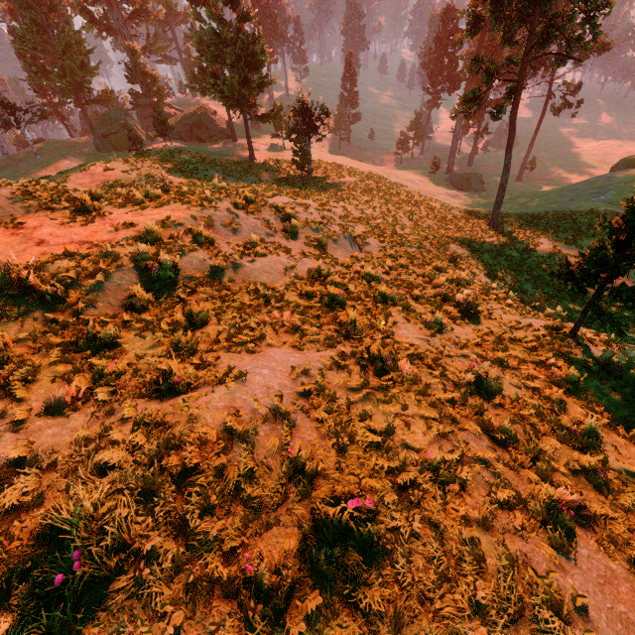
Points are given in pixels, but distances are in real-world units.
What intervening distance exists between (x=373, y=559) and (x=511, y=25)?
31.8 m

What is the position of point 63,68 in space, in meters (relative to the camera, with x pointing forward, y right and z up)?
(41.97, -33.51, 32.85)

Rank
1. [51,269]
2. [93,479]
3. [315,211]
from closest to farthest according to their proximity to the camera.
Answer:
1. [93,479]
2. [51,269]
3. [315,211]

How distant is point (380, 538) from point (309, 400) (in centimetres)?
188

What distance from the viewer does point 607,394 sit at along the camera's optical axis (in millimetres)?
5945

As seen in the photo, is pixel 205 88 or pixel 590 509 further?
pixel 205 88

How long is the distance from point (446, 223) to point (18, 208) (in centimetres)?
2688

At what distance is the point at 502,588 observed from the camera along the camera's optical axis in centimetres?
248

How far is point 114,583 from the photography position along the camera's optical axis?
7.45 feet

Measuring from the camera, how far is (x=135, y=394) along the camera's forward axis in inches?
169

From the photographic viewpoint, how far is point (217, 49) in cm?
2916

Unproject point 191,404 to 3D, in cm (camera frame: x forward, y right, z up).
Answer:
(383, -151, -105)

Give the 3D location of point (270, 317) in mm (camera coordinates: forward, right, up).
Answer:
(6848, -1016, 11)

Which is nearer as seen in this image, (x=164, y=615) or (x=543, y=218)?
(x=164, y=615)

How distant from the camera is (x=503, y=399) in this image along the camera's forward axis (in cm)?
524

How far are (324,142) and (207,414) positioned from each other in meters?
79.8

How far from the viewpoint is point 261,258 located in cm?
905

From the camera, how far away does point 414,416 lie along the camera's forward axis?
4363mm

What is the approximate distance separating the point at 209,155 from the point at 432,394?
125 feet

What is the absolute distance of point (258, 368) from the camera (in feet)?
15.2

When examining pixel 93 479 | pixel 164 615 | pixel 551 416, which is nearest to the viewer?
pixel 164 615

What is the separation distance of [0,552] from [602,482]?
6228 millimetres

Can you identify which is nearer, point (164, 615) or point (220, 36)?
point (164, 615)
